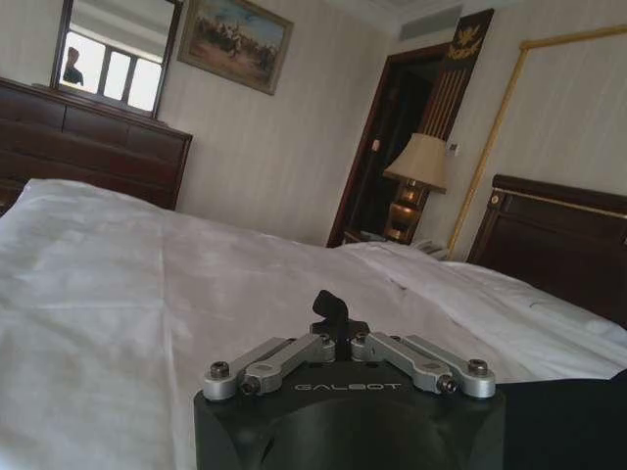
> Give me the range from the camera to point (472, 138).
Approximately 2.52m.
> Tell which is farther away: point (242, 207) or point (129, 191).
Point (242, 207).
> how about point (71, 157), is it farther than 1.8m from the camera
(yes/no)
Yes.
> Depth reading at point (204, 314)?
Approximately 0.66m.
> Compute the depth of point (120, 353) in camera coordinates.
Approximately 0.48m.
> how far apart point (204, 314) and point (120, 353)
Approximately 0.18m.
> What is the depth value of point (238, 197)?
Approximately 3.46m.
